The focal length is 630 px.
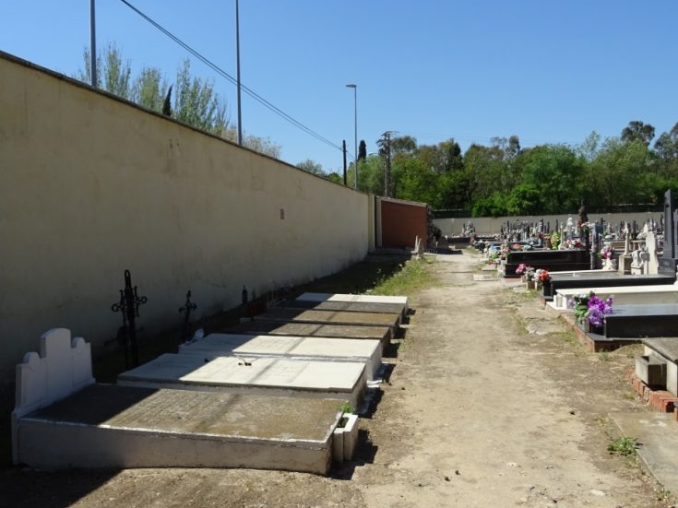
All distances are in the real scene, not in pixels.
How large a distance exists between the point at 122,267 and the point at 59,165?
5.56 ft

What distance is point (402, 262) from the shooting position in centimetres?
2699

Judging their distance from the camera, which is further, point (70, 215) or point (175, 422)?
point (70, 215)

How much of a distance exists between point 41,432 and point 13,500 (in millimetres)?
543

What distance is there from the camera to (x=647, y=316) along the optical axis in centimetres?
822

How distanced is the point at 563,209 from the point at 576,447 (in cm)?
5823

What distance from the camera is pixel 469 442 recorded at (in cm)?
490

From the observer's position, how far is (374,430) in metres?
5.15

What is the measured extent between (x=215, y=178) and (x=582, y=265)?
1169 cm

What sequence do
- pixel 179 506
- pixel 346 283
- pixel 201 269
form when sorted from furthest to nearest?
1. pixel 346 283
2. pixel 201 269
3. pixel 179 506

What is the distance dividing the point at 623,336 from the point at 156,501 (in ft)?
21.9

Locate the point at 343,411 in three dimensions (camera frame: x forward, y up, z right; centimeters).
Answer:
(469, -119, 3)

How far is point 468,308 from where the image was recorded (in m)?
13.0

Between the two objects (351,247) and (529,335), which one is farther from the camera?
(351,247)

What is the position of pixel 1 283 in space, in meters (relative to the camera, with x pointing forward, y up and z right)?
(5.81, -0.28, -3.16)

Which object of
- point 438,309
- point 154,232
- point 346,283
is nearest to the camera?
point 154,232

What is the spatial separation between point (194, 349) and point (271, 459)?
3146 mm

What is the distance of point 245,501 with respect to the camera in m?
3.63

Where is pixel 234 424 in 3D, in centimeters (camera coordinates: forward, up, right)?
(430, -118, -72)

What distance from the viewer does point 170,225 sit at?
9.49 metres

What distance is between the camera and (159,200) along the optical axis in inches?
361

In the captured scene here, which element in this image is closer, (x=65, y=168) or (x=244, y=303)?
(x=65, y=168)

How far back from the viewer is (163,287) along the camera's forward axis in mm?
9165
